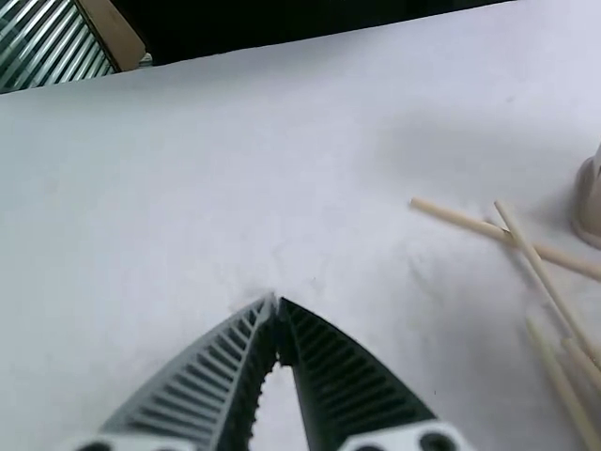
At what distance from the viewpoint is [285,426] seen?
0.191 meters

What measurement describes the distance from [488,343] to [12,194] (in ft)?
1.192

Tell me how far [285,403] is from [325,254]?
0.281ft

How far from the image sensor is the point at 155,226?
0.290m

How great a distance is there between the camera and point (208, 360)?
10.0 cm

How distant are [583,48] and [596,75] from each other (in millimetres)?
38

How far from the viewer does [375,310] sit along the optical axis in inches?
8.63

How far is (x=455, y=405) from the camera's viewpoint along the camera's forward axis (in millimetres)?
184

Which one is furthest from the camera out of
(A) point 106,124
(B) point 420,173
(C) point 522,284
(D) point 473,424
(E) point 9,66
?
(E) point 9,66

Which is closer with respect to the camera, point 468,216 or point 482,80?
point 468,216

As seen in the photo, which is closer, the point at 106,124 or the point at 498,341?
the point at 498,341

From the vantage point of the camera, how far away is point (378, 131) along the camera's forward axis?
31.3 cm

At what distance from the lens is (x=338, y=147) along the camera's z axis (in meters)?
0.309

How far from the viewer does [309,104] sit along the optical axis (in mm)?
353

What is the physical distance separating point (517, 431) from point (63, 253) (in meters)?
0.283

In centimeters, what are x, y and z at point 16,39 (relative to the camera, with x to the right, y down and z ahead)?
(-52.8, -34.5, 78.2)

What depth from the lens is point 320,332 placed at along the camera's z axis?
0.383 feet

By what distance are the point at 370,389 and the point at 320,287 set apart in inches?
5.57

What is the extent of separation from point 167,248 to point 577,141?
0.272 metres

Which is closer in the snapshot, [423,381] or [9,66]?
[423,381]

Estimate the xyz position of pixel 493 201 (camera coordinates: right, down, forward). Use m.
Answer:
(0.113, -0.015, 0.251)

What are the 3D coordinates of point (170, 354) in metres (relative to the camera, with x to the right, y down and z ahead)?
(-0.069, 0.068, 0.224)

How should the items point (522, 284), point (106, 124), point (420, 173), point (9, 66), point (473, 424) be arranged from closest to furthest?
1. point (473, 424)
2. point (522, 284)
3. point (420, 173)
4. point (106, 124)
5. point (9, 66)
